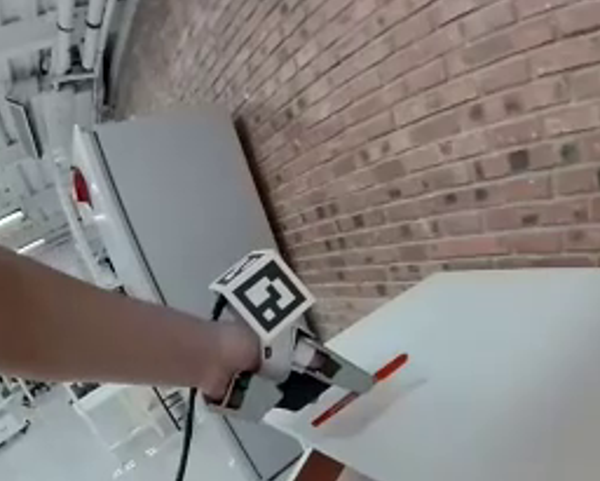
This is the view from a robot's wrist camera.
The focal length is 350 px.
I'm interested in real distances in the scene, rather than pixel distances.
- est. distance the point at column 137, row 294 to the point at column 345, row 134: 3.3 ft.
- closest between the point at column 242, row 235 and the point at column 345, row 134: The point at column 345, row 134.
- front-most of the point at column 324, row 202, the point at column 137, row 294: The point at column 324, row 202.
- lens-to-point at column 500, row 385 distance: 1.1 ft.
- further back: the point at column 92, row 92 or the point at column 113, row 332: The point at column 92, row 92.
